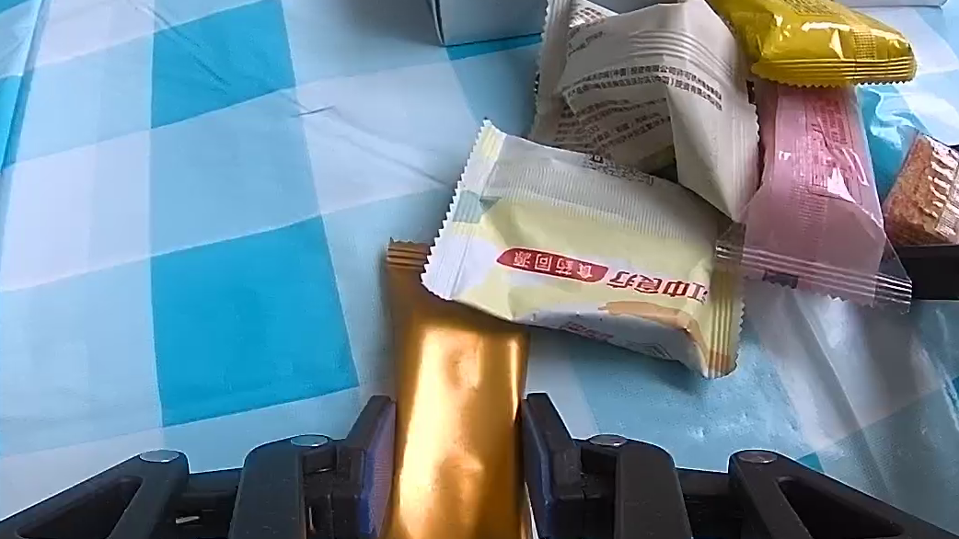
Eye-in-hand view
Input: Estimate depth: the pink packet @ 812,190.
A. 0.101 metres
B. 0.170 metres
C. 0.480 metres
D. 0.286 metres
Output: B.
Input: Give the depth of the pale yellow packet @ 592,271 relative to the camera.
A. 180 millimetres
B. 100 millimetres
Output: A.
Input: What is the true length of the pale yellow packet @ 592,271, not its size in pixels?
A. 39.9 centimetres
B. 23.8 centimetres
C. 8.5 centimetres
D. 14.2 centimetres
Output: C.
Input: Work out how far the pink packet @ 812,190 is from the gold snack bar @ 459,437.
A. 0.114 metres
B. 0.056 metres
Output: A.
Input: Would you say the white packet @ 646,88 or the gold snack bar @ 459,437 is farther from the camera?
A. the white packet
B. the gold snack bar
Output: A.
